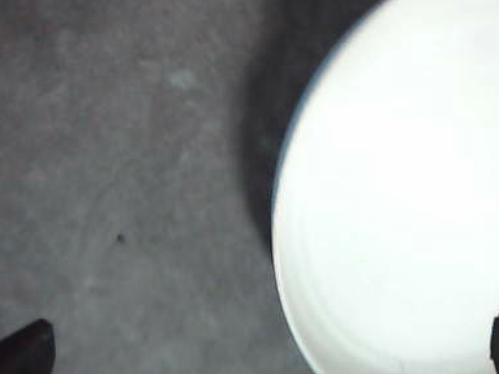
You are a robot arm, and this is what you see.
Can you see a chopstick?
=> no
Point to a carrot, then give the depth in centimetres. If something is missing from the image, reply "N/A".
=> N/A
